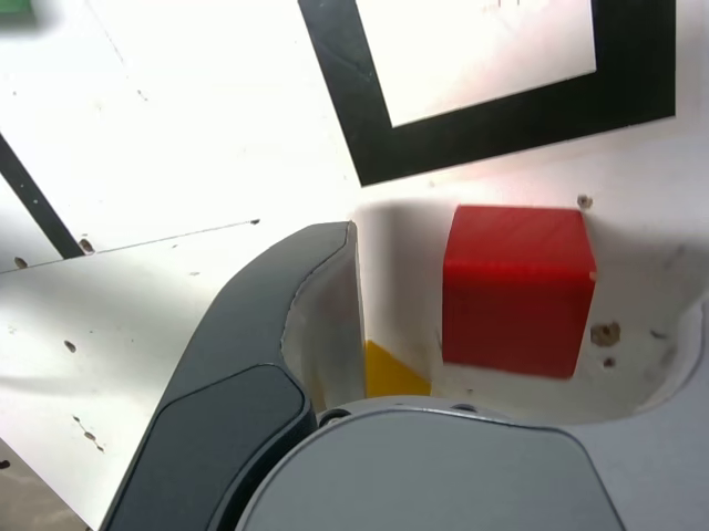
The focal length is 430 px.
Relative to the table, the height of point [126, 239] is 0 millimetres.
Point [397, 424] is 107 millimetres above the table.
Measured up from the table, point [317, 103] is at 0 millimetres.
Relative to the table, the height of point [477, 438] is 107 millimetres.
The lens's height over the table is 146 millimetres.
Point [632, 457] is 104 millimetres above the table.
